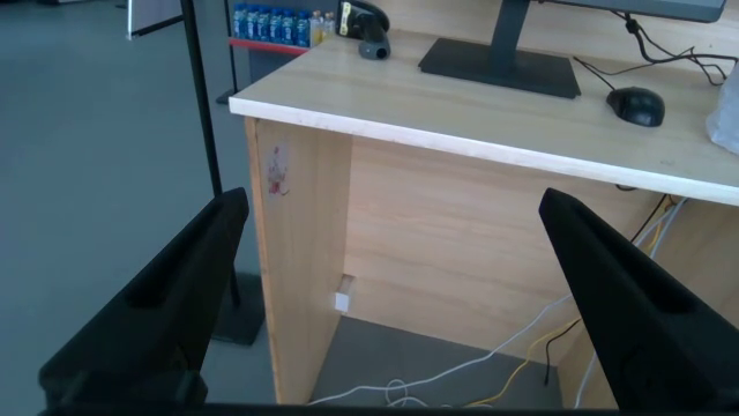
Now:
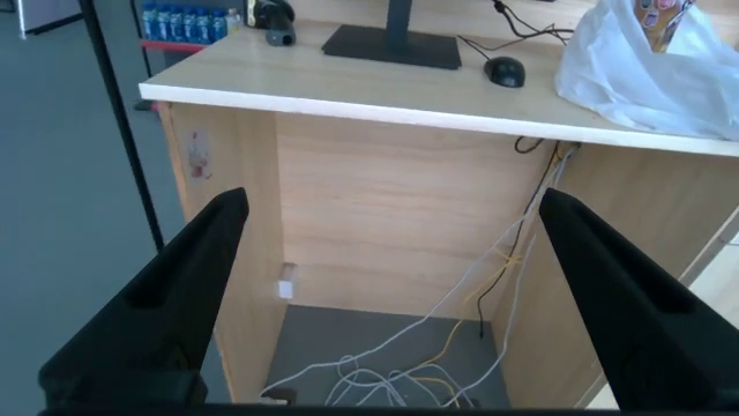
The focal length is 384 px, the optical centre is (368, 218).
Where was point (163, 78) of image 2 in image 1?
[252, 91]
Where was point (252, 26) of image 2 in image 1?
[344, 35]
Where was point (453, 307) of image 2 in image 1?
[522, 347]
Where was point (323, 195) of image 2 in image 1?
[393, 212]
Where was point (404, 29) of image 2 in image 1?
[513, 47]
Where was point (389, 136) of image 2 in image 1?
[472, 158]
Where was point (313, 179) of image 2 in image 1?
[384, 195]
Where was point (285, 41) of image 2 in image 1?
[379, 54]
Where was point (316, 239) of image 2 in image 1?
[379, 256]
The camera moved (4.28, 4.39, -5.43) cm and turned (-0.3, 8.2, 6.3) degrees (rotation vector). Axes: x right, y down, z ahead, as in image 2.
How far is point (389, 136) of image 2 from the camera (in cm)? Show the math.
Same point in image 1: (472, 158)
Lens distortion: small
Without the rotation = (472, 158) rotated by (0.3, -8.2, -6.3) degrees = (408, 150)
Parallax in x = 408 − 389 = 19 px
Pixels from centre = 408 − 368 = 40 px
Depth = (focal length × move right − pixels from centre × move ahead) ÷ parallax = (384 × 4.28 − 40 × (-5.43)) ÷ 19 = (1643.52 − (-217.2)) ÷ 19 = 1860.72 ÷ 19 = 97.9 cm
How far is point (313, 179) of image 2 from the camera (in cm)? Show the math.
Same point in image 1: (384, 195)
Lens distortion: small
Without the rotation = (384, 195) rotated by (0.3, -8.2, -6.3) degrees = (326, 194)
Parallax in y = 194 − 179 = 15 px
Pixels from centre = 194 − 218 = -24 px
Depth = (focal length × move down − pixels from centre × move ahead) ÷ parallax = (384 × 4.39 − (-24) × (-5.43)) ÷ 15 = (1685.76 − 130.32) ÷ 15 = 1555.44 ÷ 15 = 103.7 cm
